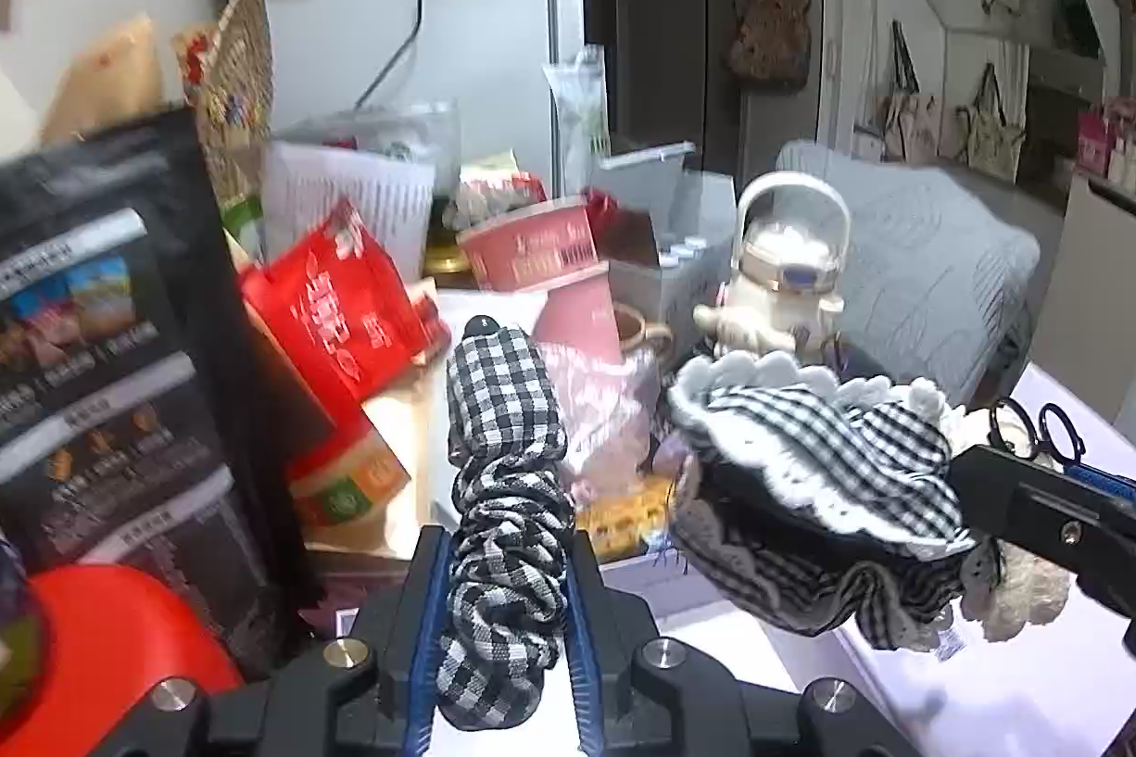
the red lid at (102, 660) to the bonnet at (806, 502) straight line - 7 in
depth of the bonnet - 4 in
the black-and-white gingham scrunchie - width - 1 in
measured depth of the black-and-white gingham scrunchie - 4 in
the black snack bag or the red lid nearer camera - The red lid
